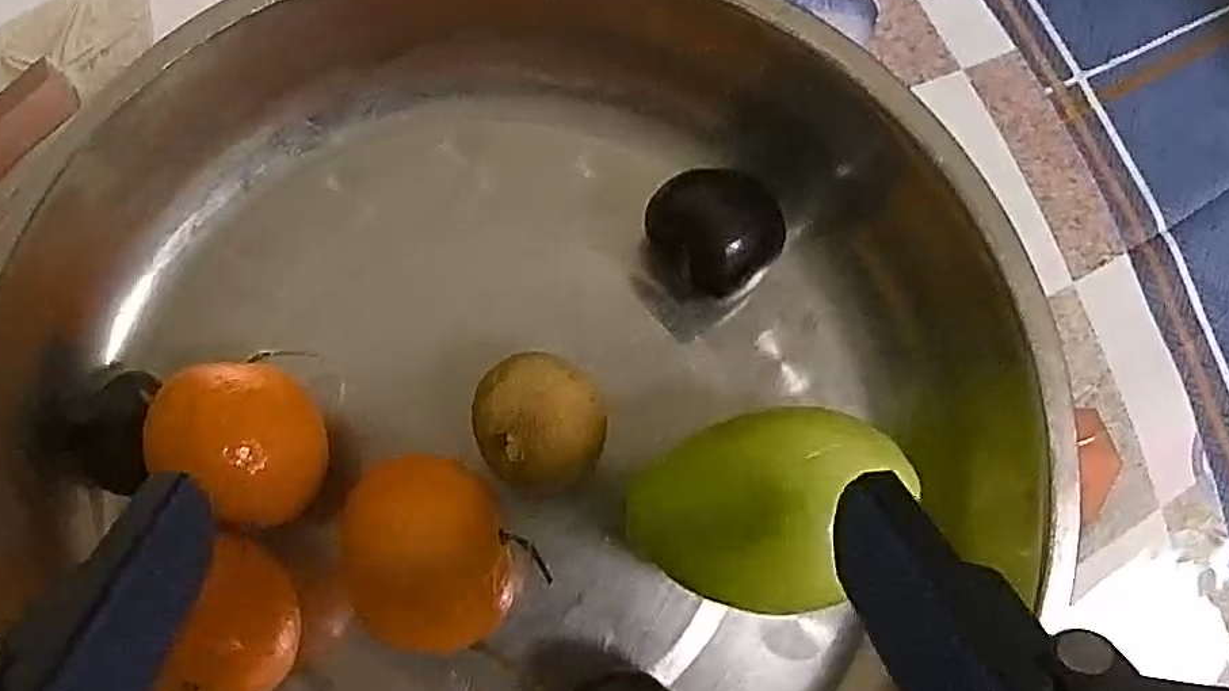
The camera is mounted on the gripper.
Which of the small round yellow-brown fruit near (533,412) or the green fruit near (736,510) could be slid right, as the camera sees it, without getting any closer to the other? The green fruit
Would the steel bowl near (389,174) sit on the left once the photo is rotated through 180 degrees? No
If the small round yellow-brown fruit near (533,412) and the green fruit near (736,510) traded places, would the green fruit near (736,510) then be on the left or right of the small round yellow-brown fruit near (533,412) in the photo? Left
